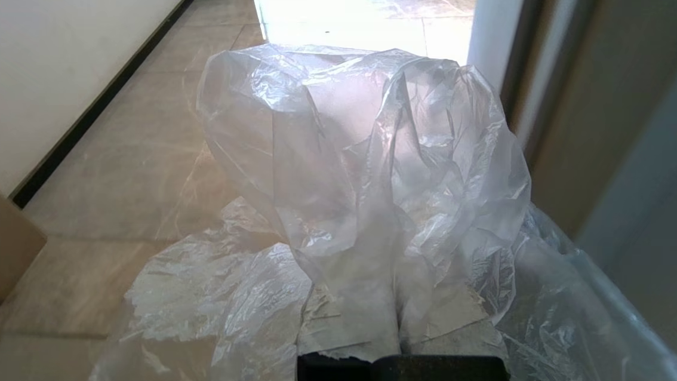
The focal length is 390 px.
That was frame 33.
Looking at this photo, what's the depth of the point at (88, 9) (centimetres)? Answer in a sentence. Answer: The range from the camera to the point at (88, 9) is 135.7 centimeters.
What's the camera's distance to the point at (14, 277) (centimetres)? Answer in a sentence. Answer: The point at (14, 277) is at a depth of 90.9 centimeters.
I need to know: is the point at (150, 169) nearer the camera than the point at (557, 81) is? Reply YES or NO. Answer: NO
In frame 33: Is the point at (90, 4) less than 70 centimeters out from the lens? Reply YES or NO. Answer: NO
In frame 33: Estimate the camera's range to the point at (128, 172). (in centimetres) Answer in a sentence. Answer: Looking through the camera, the point at (128, 172) is about 116.8 centimeters away.
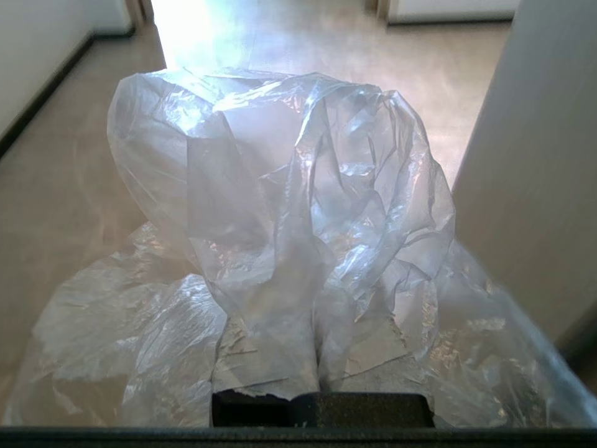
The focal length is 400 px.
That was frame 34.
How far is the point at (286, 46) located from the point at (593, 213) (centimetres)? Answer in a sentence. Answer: The 3D distance between the point at (286, 46) and the point at (593, 213) comes to 175.0 centimeters.
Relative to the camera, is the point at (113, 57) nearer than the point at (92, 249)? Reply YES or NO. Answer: NO
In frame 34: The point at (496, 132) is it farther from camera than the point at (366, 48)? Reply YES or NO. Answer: NO
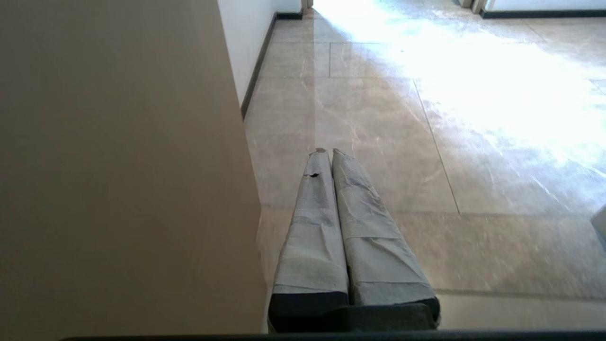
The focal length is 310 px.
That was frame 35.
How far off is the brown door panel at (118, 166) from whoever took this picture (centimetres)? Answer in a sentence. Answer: The estimated depth of the brown door panel at (118, 166) from the camera is 22.2 centimeters.
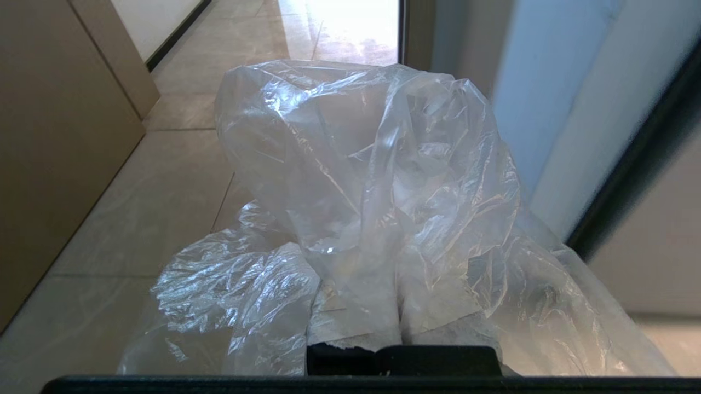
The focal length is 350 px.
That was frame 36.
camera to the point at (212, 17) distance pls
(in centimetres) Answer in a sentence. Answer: The range from the camera to the point at (212, 17) is 209.0 centimeters.
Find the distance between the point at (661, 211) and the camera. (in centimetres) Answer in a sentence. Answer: The point at (661, 211) sits 49.7 centimeters from the camera.
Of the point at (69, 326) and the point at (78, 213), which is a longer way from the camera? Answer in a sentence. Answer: Looking at the point at (69, 326) and the point at (78, 213), the one further back is the point at (78, 213).
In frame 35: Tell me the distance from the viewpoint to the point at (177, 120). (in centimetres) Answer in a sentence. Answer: Relative to the camera, the point at (177, 120) sits at a depth of 31.3 centimeters.
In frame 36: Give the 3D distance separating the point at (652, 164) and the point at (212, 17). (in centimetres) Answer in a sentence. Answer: The distance from the point at (652, 164) to the point at (212, 17) is 228.8 centimeters.
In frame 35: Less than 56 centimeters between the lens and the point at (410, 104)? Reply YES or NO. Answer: NO
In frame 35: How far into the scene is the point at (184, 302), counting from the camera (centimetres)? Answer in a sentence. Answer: The estimated depth of the point at (184, 302) from the camera is 33.0 centimeters.
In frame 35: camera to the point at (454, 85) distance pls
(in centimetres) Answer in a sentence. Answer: From the lens, the point at (454, 85) is about 144.3 centimeters away.
